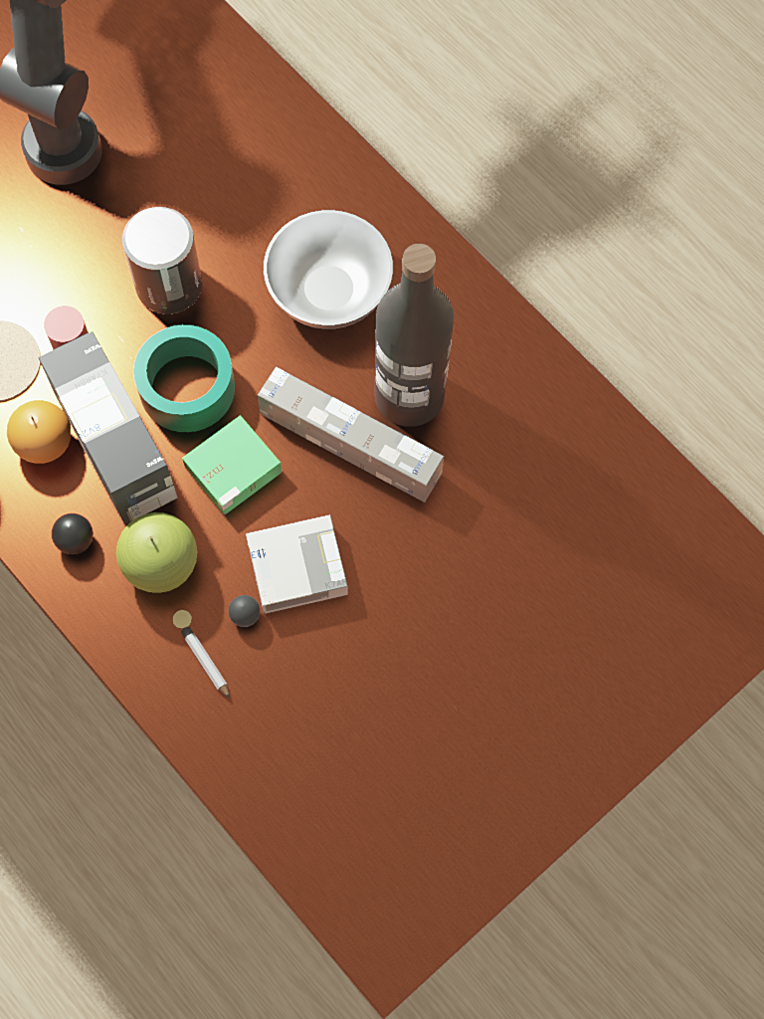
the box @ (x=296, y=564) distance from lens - 1.6 meters
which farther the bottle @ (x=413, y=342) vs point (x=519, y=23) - Point (x=519, y=23)
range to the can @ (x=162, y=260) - 1.6 meters
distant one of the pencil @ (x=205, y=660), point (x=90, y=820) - Point (x=90, y=820)
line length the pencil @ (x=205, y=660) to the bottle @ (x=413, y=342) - 0.4 meters
